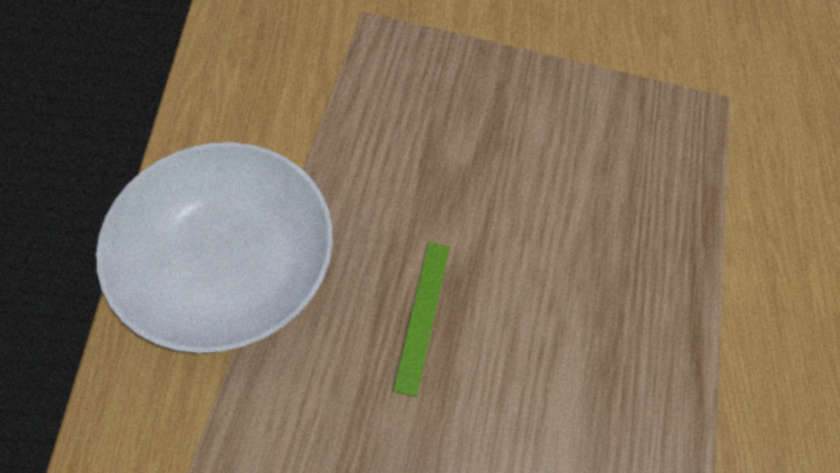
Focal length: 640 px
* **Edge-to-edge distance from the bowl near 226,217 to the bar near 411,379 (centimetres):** 6.5 centimetres
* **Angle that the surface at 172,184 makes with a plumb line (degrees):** 42 degrees
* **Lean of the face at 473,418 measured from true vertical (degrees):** 90 degrees
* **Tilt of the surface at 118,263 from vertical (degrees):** 38 degrees
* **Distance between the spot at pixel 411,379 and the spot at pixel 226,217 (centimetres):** 17.1 centimetres
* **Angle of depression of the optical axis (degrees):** 65 degrees
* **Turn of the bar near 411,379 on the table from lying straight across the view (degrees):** 78 degrees
